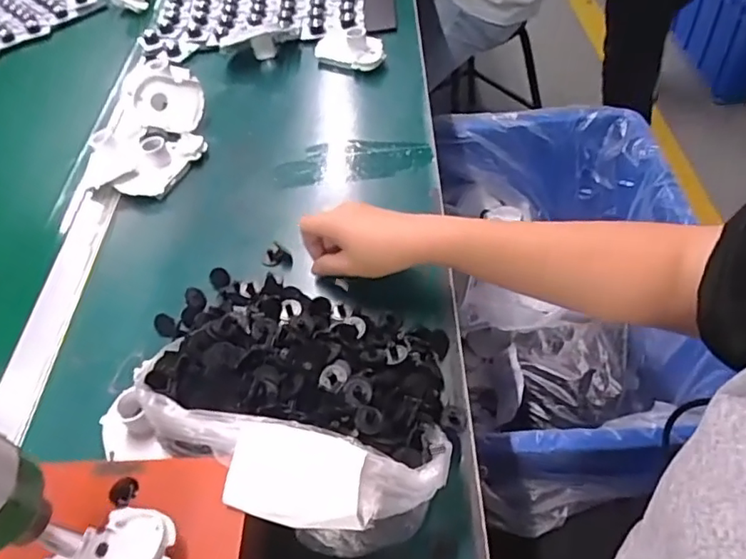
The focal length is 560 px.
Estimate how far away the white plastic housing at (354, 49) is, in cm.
74.2
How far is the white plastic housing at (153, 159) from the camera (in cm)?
63.0
